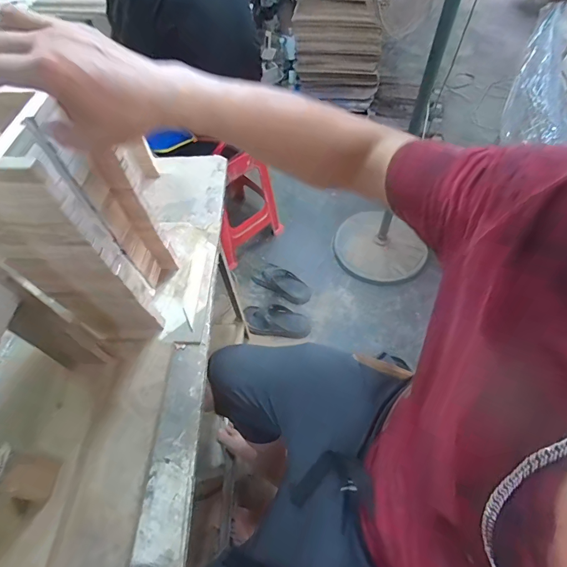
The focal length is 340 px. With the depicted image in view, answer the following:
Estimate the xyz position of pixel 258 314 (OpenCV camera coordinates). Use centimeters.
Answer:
(-10.3, 12.6, 140.4)

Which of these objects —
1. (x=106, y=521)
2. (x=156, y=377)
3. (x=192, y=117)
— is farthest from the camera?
(x=156, y=377)

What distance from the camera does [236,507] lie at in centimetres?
102.2

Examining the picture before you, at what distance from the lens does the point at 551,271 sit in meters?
0.20

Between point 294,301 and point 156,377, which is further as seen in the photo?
point 294,301

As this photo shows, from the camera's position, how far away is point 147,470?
532 mm

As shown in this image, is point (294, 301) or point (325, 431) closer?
point (325, 431)

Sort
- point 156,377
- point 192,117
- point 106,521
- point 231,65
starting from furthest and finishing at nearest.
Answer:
1. point 231,65
2. point 156,377
3. point 106,521
4. point 192,117

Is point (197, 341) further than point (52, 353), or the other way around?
point (197, 341)

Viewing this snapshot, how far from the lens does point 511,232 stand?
0.739ft

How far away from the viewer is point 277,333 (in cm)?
136.8

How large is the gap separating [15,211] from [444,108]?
2.20m

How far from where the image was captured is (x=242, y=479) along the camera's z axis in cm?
106.6

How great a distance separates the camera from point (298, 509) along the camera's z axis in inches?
22.04

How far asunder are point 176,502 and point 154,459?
74mm

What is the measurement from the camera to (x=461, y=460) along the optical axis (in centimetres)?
24.7

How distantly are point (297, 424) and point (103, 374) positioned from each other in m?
0.35

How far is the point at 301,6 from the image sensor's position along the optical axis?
1587mm

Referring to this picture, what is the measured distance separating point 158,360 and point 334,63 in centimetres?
179.4

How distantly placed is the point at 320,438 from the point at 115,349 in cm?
40.3

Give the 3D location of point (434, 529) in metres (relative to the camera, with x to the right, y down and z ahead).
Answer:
(0.123, 0.201, 0.281)

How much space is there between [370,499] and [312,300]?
99.1 centimetres

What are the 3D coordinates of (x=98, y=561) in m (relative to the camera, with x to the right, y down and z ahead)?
(-0.255, 0.383, 0.474)
